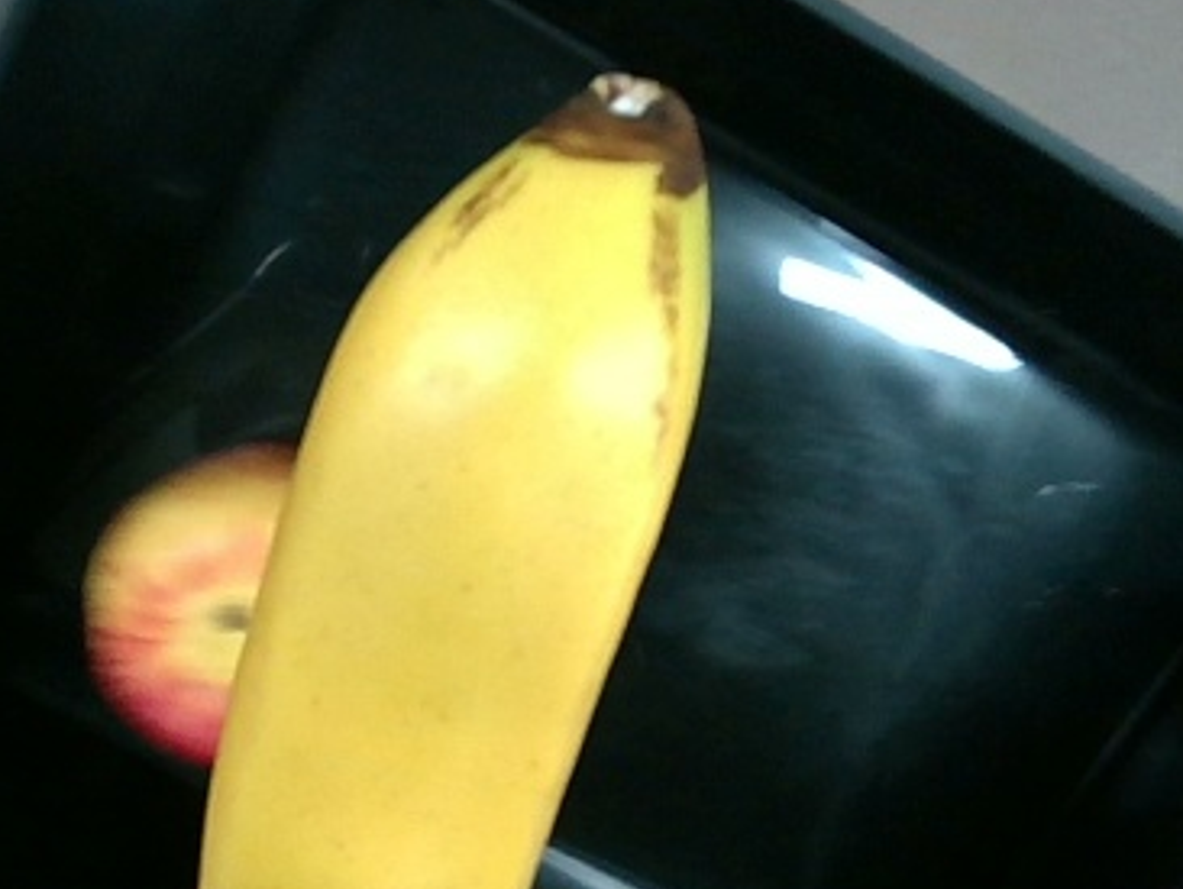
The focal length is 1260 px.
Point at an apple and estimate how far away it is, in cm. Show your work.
Position in the image: (172, 580)
Opposite edges: (132, 727), (206, 455)
Size in the image = sqrt((206 - 132)**2 + (727 - 455)**2) = 282 px
Real size ~ 6.3 cm
Distance from the camera = focal length * real size / size in the image = 1260 * 6.3 / 282 = 28.1 cm
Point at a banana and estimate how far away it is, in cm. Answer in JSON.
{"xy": [502, 412], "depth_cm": 12.1}
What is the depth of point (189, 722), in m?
0.275
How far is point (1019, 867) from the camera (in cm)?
34.3
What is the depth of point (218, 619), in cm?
26.5
